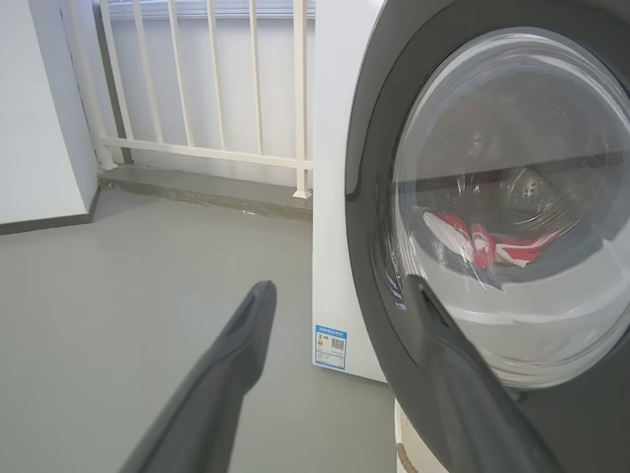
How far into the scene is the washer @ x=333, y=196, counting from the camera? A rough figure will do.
Approximately 47 cm.
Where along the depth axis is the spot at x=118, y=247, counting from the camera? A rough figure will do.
Approximately 112 cm.
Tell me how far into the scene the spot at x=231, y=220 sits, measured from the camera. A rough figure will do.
Approximately 131 cm.
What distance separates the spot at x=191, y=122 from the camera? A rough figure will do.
Approximately 138 cm.
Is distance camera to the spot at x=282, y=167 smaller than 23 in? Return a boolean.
False
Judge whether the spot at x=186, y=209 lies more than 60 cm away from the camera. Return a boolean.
True
